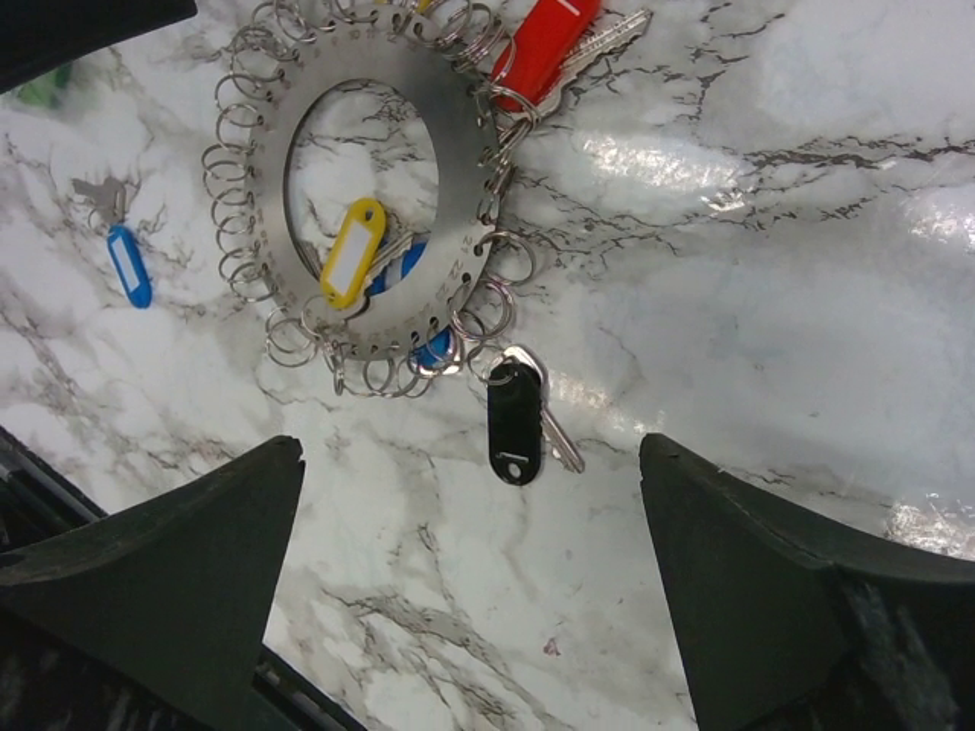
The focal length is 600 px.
Q1. Measuring distance in pixels from the image's bottom edge, which of the yellow key located at (363, 227) or the red key located at (553, 26) is closer?
A1. the yellow key

Q2. Which way, rightward or leftward in the camera's view, must the red key located at (553, 26) be slid to knock into the yellow key located at (363, 227)?
A2. leftward

